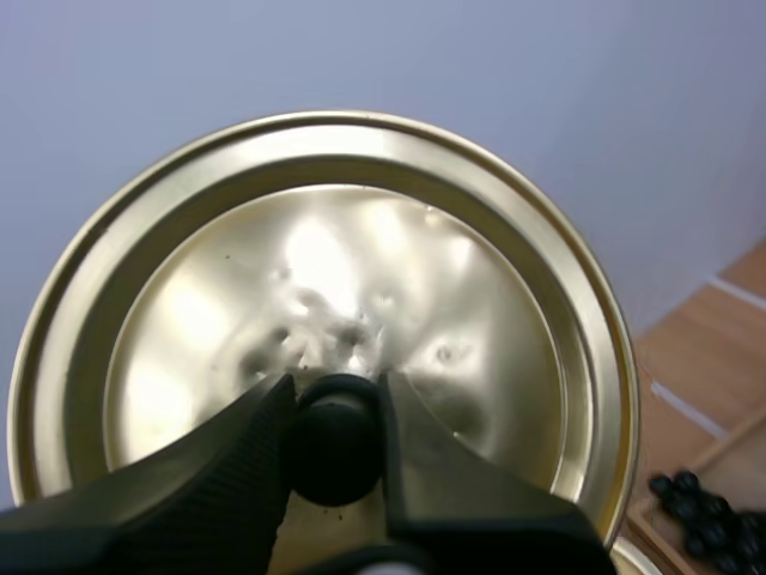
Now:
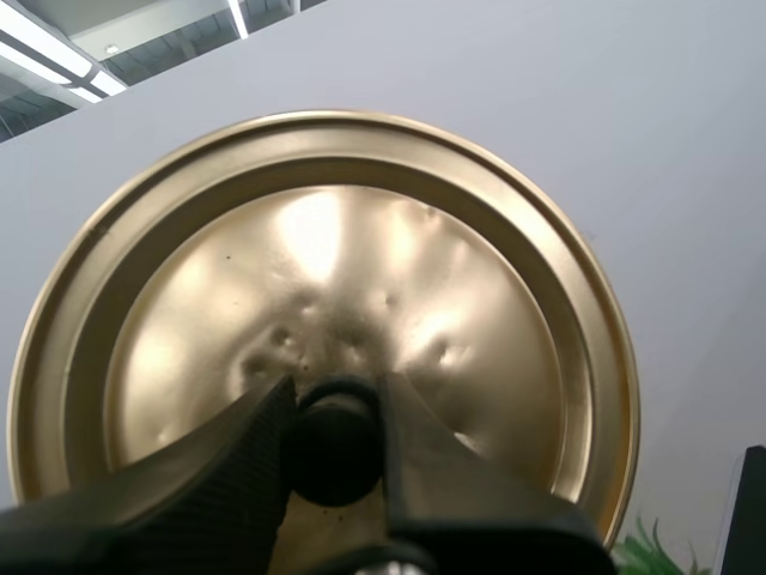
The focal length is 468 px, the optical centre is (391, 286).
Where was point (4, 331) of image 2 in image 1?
out of view
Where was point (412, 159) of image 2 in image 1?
moved
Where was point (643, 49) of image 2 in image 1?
out of view
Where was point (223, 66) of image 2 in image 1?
out of view
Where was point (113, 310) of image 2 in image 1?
moved
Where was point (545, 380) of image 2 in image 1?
moved
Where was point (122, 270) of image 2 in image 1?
moved
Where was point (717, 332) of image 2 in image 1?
[607, 31]
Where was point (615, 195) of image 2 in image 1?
out of view
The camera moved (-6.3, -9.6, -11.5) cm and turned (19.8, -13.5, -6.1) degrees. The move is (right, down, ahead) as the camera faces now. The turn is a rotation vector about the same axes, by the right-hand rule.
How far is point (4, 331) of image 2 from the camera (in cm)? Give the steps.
Match in image 1: out of view, so can't triangulate
Depth ≈ 34.1 cm
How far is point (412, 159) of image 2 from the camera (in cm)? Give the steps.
Match in image 1: it moved, so can't triangulate
Depth ≈ 16.9 cm
